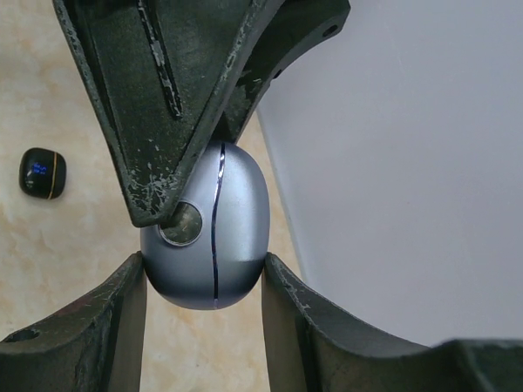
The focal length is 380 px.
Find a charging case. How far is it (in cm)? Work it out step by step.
Location: (217, 236)
Endpoints: (165, 298), (263, 176)
Size in pixels = sqrt((263 - 165)^2 + (298 - 176)^2) = 156 px
True size ≈ 5.7 cm
Distance = focal length * true size / size in pixels = 380 * 5.7 / 156 = 13.9 cm
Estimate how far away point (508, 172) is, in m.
0.449
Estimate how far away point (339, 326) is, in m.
0.079
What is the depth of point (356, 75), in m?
0.573
